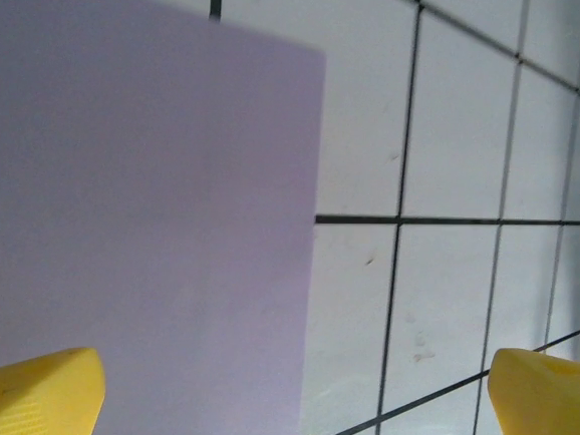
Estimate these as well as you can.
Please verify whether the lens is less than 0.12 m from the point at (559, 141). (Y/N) N.
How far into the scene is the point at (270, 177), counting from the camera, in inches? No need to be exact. Maybe 6 in.
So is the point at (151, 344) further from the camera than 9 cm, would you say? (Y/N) Y.
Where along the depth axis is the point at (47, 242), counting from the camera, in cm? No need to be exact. Maybe 10 cm.
